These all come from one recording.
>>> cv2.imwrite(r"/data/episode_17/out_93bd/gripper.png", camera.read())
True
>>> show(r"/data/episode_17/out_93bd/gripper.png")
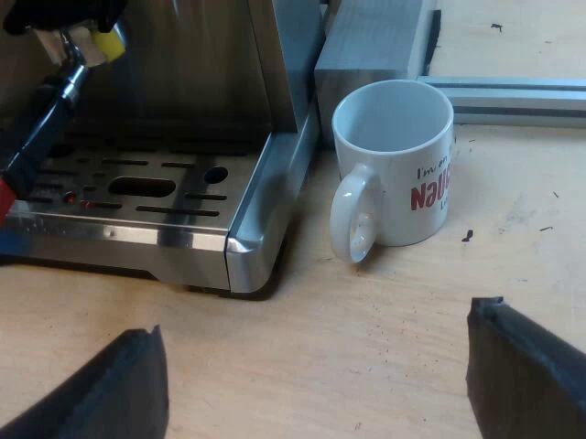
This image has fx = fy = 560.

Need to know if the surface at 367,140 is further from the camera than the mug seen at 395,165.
yep
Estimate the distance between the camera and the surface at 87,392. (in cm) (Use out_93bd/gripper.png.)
about 8.0 cm
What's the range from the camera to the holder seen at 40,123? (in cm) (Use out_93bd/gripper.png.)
about 32.6 cm
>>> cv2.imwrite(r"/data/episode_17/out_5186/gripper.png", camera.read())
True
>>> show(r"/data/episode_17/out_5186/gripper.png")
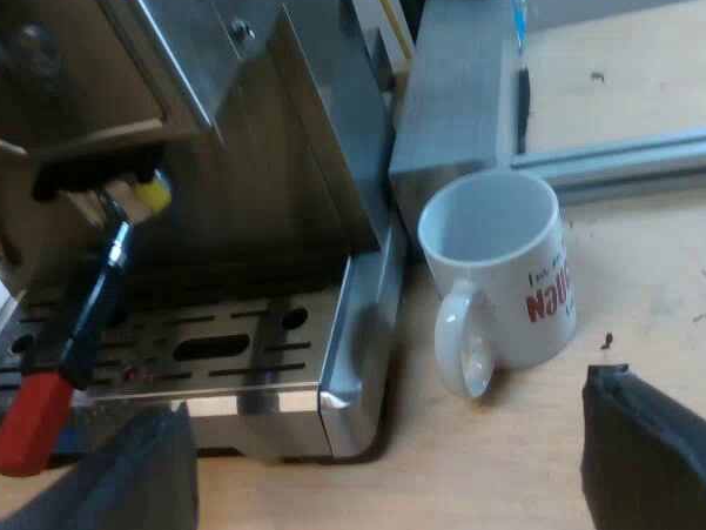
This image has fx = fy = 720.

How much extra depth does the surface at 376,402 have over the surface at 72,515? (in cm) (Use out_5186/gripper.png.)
about 35.4 cm
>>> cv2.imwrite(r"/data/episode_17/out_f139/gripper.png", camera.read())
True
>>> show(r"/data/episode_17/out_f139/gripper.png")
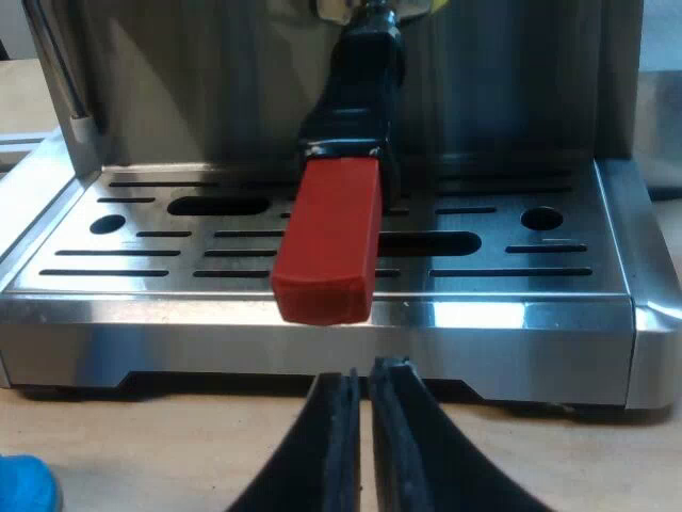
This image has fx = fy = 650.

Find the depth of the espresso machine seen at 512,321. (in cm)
about 25.9 cm
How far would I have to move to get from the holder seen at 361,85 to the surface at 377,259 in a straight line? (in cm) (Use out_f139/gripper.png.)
about 11.3 cm
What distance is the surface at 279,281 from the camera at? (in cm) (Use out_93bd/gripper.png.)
about 42.2 cm
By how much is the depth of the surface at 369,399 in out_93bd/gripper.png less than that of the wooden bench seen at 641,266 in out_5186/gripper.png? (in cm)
12.2 cm
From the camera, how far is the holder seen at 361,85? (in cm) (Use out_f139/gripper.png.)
about 19.3 cm
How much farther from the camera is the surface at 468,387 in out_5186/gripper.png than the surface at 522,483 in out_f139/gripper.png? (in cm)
14.1 cm
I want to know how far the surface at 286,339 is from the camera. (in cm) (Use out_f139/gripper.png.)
about 28.0 cm
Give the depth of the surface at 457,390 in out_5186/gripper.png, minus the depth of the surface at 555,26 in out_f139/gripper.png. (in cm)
9.6 cm
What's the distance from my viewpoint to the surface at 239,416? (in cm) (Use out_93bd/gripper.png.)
about 35.5 cm
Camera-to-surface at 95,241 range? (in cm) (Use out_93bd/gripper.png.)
about 41.1 cm
